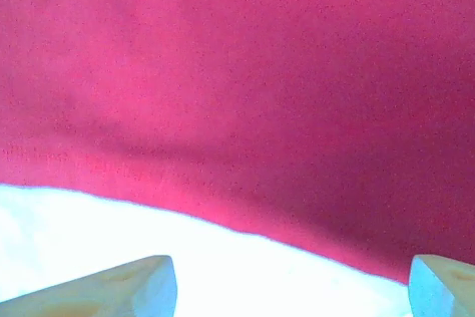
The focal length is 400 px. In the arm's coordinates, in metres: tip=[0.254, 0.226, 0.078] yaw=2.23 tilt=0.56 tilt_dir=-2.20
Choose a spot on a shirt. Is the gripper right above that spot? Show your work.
Shirt: at (291, 32)
Where the gripper would land: (320, 227)
Offset right in the image ≈ -0.012 m
Offset up in the image ≈ 0.080 m
Image right, in the arm's axes = (cos(yaw), sin(yaw)) = (cos(2.23), sin(2.23)) = (-0.612, 0.790)
Image up, in the arm's axes = (-sin(yaw), cos(yaw)) = (-0.790, -0.612)
Move = offset right × image right + offset up × image up = -0.012 × (-0.612, 0.790) + 0.080 × (-0.790, -0.612) = (-0.056, -0.058) m
New position = tip + move = (0.254, 0.226) + (-0.056, -0.058) = (0.198, 0.168) m
Length of the move = √((-0.056)² + (-0.058)²) = 0.081 m
Lined up (within 0.02 m)? 0.081 ≥ 0.02, so no
